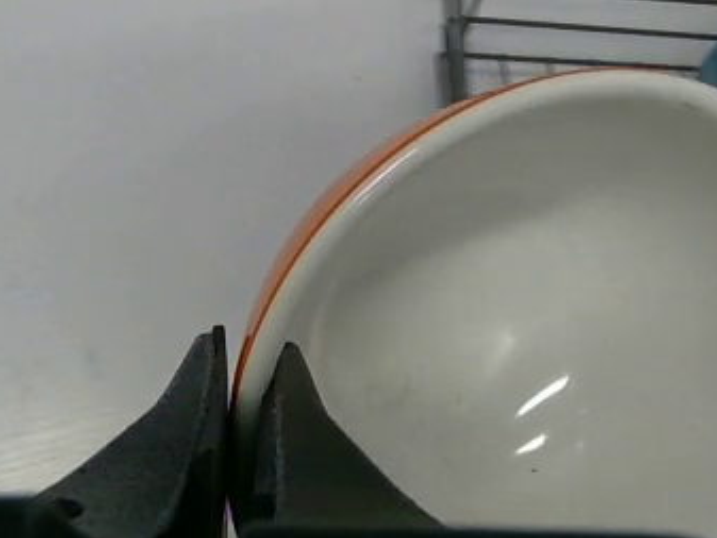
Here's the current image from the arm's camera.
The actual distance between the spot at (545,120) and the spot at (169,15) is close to 393 mm.
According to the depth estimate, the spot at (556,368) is 177 mm from the camera.
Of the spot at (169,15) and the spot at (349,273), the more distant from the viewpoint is the spot at (169,15).
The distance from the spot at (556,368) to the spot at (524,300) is 17 mm.
